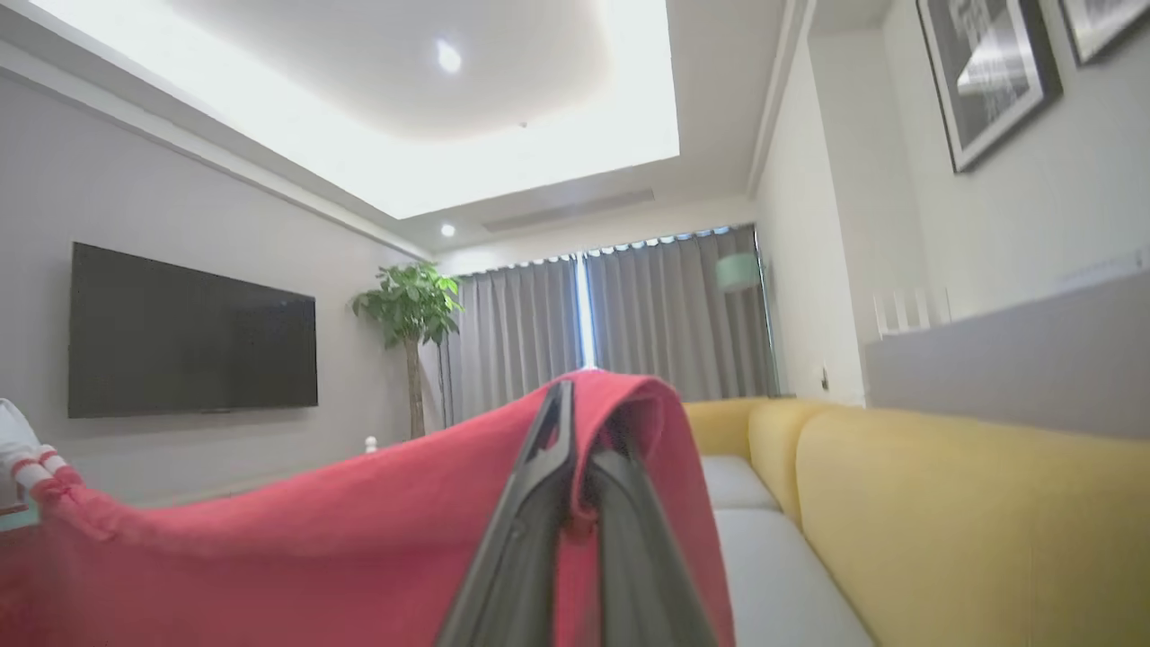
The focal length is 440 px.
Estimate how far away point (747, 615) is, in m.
0.784
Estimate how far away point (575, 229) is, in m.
3.913
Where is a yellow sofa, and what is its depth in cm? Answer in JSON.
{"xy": [943, 520], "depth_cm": 55.2}
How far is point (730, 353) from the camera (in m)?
3.531
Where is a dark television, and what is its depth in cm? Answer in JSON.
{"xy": [190, 332], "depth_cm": 207.9}
